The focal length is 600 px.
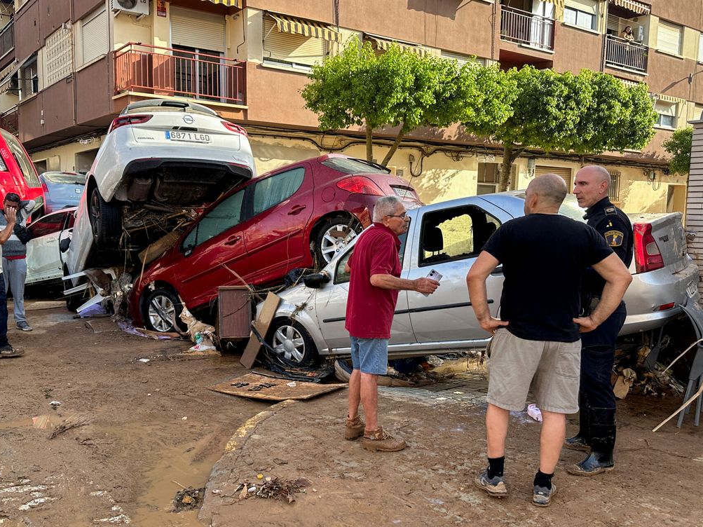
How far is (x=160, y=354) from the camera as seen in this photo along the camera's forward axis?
6.43 metres

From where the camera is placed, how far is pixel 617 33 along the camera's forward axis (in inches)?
982

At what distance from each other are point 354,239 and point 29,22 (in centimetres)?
2015

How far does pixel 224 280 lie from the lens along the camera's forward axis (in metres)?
6.74

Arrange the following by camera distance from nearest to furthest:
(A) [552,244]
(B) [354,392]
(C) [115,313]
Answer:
(A) [552,244], (B) [354,392], (C) [115,313]

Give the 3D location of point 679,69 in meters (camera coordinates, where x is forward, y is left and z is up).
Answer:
(26.47, -13.94, 8.26)

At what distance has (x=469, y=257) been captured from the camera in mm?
4737

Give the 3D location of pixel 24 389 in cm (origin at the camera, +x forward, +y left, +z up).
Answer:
(501, 283, -110)

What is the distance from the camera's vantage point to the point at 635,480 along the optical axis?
331 centimetres

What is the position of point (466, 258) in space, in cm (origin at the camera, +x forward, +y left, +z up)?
(474, -89, 4)

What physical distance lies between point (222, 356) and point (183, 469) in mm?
2932

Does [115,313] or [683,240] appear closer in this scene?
[683,240]

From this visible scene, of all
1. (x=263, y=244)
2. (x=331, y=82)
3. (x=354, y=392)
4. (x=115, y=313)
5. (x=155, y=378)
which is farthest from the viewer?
(x=331, y=82)

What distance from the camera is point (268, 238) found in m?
6.44

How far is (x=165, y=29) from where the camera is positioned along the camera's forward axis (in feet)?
48.9

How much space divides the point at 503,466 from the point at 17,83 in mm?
24666

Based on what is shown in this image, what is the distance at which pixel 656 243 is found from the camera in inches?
170

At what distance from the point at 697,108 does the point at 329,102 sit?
21500 mm

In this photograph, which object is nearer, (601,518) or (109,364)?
(601,518)

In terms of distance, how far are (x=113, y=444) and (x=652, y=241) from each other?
3.92 m

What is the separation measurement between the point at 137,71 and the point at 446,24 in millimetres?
9809

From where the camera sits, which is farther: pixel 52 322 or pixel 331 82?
pixel 331 82

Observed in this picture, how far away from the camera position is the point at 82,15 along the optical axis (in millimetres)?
16313
